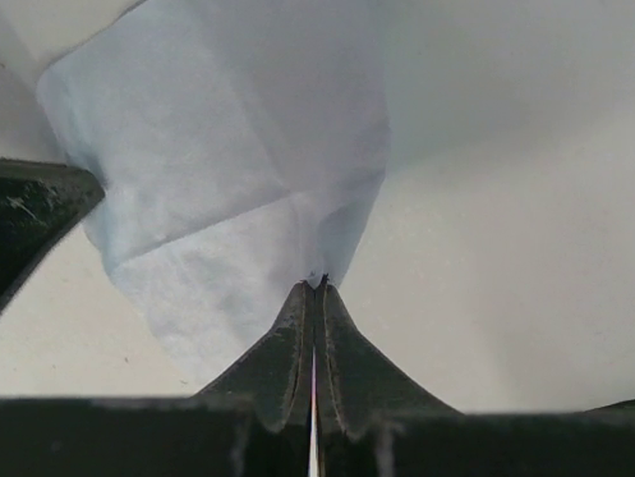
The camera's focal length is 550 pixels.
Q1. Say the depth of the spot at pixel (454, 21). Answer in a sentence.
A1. The camera's distance to the spot at pixel (454, 21) comes out to 5.9 inches.

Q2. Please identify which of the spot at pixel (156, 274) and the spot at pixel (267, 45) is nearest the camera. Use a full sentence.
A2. Of the spot at pixel (156, 274) and the spot at pixel (267, 45), nearest the camera position is the spot at pixel (267, 45).

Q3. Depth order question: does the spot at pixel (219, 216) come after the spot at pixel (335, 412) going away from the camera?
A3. yes

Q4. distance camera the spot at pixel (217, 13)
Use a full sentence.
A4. The photo places the spot at pixel (217, 13) at a depth of 6.4 inches.

